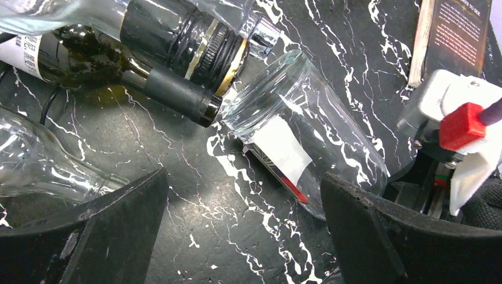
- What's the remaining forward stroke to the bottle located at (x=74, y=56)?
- 6.8 centimeters along the approach axis.
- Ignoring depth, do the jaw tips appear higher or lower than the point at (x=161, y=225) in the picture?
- The jaw tips are higher in the picture.
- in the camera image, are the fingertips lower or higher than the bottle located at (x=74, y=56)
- The fingertips are lower in the camera image.
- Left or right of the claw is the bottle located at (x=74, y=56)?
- It's left for the bottle located at (x=74, y=56).
